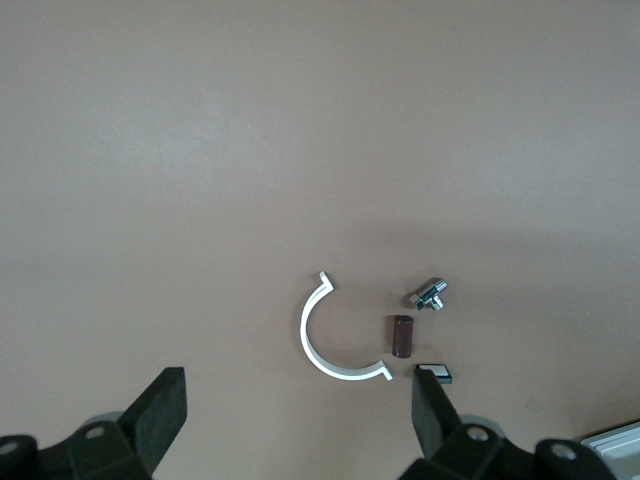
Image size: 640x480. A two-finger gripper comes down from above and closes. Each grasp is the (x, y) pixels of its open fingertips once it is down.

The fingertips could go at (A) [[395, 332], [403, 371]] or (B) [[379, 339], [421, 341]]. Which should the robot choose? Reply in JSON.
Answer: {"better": "B", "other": "finger_hits_object"}

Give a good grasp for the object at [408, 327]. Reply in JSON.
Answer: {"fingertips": [[385, 334], [415, 335]]}

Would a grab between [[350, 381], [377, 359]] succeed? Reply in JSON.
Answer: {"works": false, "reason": "slips"}

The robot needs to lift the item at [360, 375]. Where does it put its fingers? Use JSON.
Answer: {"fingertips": [[304, 357], [321, 346]]}

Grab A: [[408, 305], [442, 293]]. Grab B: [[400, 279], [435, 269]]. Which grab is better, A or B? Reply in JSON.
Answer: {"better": "A", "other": "misses"}

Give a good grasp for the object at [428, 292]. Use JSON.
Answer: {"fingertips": [[420, 281], [440, 311]]}

